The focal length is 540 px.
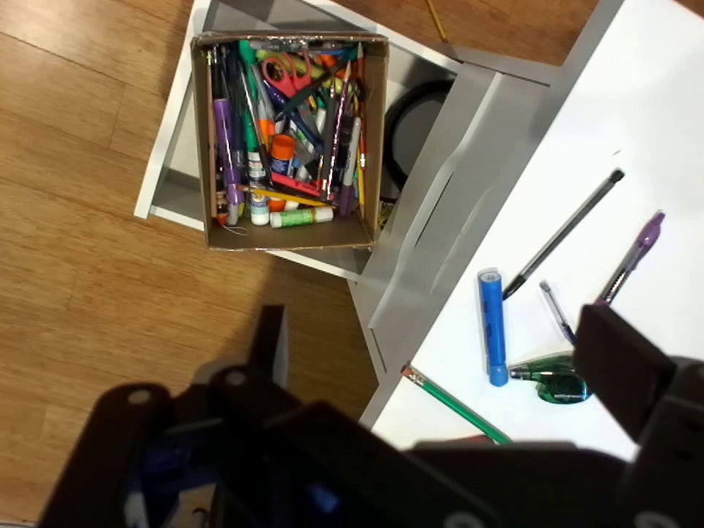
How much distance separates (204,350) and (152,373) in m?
0.143

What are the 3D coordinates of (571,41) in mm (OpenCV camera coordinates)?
(450, -458, 1129)

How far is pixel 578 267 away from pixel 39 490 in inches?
61.69

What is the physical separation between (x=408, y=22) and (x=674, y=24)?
739 mm

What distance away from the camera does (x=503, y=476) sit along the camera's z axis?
0.090 metres

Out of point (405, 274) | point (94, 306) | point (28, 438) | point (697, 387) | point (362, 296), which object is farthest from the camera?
point (28, 438)

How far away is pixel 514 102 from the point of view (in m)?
0.515

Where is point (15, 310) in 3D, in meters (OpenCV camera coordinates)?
(-0.766, 0.106, 1.192)

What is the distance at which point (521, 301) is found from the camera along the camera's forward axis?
1.607ft

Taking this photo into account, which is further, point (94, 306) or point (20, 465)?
point (20, 465)

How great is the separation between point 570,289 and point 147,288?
38.95 inches

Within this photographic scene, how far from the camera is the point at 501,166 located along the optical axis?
0.498 meters

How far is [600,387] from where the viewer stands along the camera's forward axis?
14.9 centimetres

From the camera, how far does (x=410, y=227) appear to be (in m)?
0.643

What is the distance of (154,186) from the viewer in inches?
25.83

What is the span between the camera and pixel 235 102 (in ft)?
1.955

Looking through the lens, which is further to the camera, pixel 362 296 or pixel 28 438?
pixel 28 438

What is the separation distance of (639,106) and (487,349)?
234mm

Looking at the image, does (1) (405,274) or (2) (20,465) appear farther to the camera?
(2) (20,465)

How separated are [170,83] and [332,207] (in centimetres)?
56.7

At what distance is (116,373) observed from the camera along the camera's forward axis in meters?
1.303

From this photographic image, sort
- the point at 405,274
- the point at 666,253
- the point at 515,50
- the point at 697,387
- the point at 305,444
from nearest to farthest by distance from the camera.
the point at 305,444 → the point at 697,387 → the point at 666,253 → the point at 405,274 → the point at 515,50

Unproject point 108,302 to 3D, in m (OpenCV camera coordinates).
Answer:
(-0.562, 0.089, 1.219)
